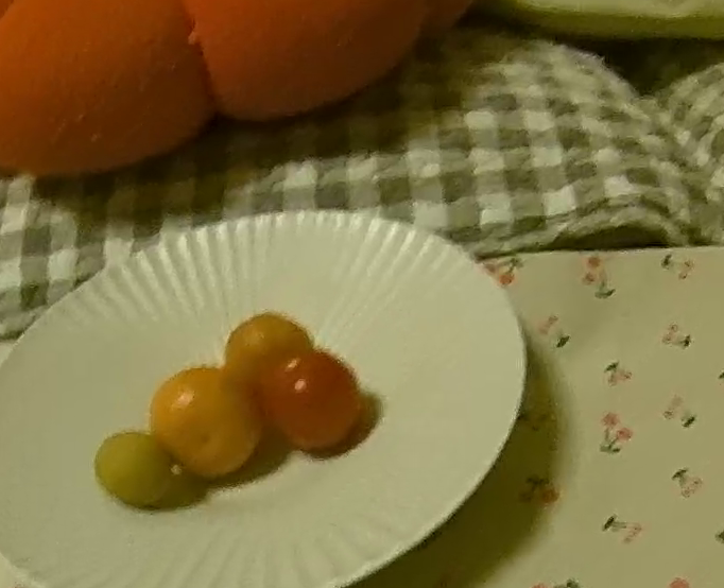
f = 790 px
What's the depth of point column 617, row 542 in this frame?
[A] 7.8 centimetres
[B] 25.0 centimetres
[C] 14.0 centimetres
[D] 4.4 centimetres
B
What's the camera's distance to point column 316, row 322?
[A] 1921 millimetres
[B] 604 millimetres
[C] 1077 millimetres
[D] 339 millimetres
D
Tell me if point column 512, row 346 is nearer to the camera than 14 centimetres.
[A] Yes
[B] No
B
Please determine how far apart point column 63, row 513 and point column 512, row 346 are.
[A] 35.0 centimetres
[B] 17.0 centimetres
B
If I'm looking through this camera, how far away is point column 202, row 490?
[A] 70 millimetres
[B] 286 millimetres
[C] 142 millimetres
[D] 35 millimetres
B
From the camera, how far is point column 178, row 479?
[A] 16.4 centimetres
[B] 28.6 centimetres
B
